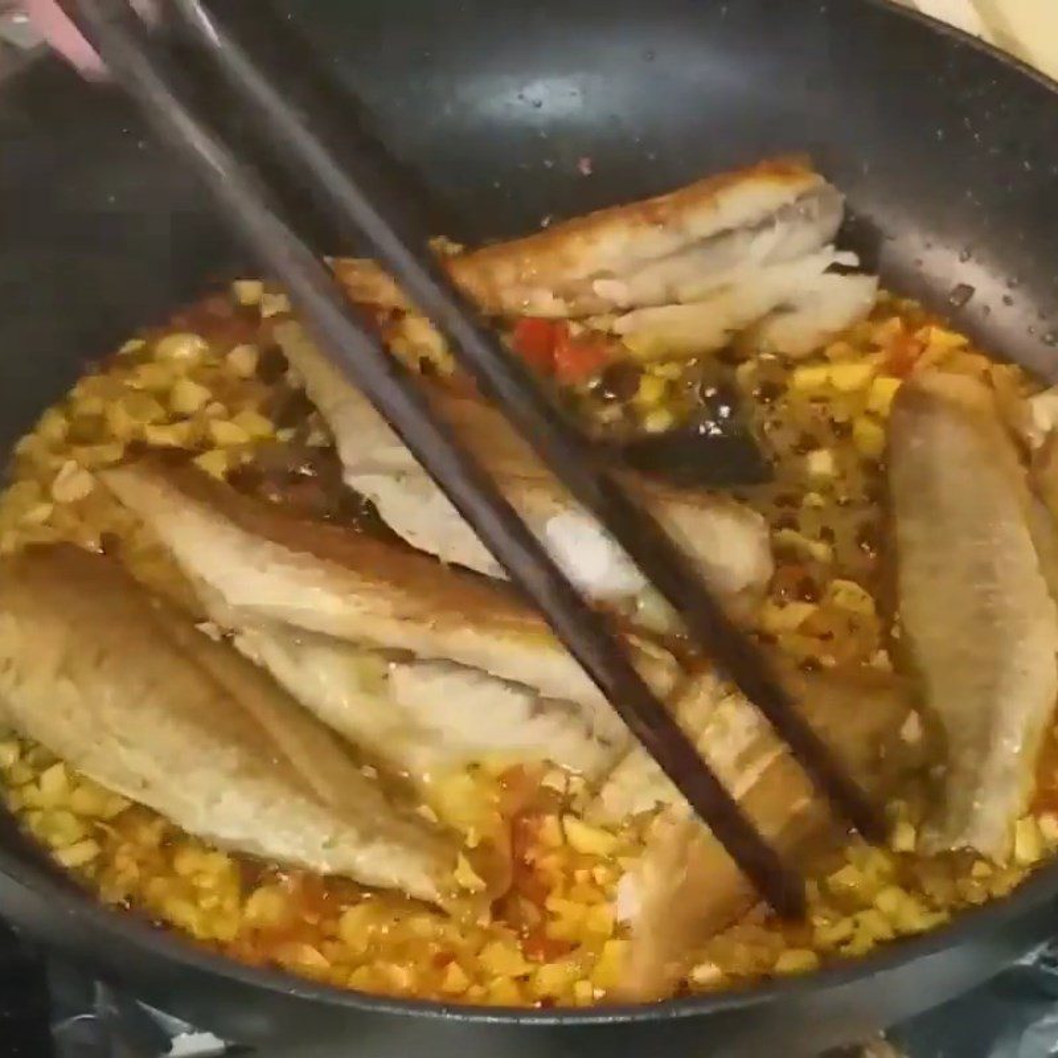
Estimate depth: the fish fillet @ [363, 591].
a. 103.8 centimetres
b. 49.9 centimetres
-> b.
